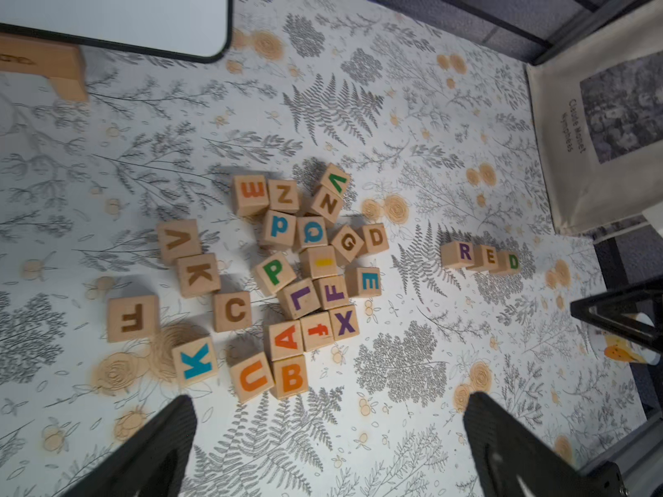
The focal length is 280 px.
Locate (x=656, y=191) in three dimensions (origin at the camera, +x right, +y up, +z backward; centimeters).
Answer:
(50.3, 8.4, -44.1)

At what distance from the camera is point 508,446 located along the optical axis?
0.070m

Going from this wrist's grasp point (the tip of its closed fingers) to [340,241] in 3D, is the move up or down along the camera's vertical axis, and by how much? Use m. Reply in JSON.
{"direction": "up", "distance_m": 0.057}

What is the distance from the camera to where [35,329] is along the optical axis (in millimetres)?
205

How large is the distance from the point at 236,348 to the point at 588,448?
1.816 feet

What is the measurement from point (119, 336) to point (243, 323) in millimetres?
88

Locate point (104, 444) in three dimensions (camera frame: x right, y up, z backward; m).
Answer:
(-0.172, -0.138, -0.208)

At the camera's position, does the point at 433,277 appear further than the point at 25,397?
Yes

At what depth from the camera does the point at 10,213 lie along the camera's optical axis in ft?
0.696

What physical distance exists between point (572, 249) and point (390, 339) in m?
0.455

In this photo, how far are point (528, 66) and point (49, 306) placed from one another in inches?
33.72

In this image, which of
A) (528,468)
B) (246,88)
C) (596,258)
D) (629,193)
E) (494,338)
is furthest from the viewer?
(596,258)

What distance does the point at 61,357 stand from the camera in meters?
0.208

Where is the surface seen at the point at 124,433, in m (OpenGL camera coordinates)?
(-0.160, -0.134, -0.214)

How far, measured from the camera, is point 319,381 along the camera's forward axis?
28.6 cm

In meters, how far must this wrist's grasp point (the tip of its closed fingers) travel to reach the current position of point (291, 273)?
0.176

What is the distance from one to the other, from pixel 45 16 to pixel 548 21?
2.685 ft

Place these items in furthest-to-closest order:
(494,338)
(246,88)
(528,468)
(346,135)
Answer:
(494,338) → (346,135) → (246,88) → (528,468)

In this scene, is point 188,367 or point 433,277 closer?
point 188,367

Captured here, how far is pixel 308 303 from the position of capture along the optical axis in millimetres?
268

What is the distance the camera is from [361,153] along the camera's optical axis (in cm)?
37.4

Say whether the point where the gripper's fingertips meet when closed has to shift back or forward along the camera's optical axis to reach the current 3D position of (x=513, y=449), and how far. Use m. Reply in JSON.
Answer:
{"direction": "back", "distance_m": 0.027}

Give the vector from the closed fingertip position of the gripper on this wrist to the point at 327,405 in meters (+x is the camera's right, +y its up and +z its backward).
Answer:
(-0.002, -0.099, -0.189)

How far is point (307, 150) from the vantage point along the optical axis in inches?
13.35

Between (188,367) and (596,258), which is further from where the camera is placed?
(596,258)

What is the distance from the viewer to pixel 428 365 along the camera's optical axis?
347 millimetres
